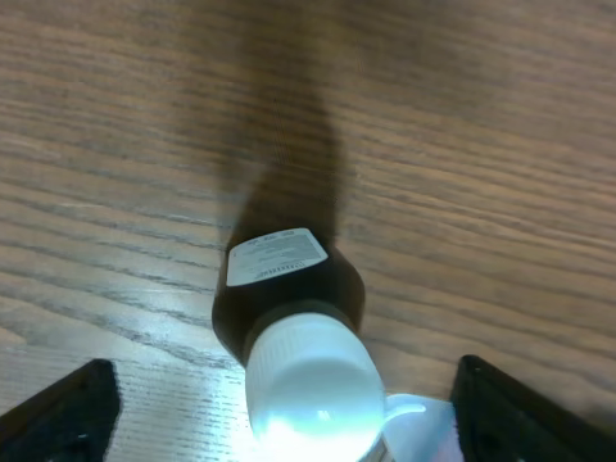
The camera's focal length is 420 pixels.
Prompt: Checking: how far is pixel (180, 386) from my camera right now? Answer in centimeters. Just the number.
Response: 20

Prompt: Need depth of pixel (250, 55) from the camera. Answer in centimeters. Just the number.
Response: 17

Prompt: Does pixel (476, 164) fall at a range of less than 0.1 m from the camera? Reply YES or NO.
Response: NO.

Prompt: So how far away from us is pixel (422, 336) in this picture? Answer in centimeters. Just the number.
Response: 21

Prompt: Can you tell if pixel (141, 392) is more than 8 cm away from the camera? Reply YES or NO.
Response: YES.

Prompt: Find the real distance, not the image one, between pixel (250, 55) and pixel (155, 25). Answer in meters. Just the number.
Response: 0.04

